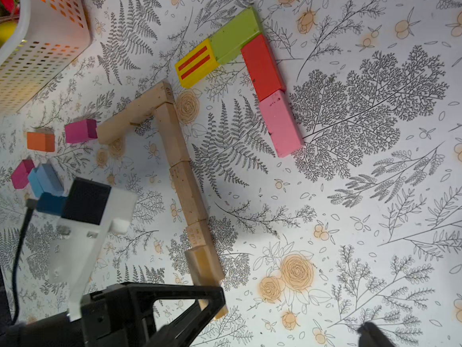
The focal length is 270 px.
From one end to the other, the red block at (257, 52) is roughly 0.059 m.
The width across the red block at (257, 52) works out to 0.031 m.
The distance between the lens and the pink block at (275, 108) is 0.284 m.
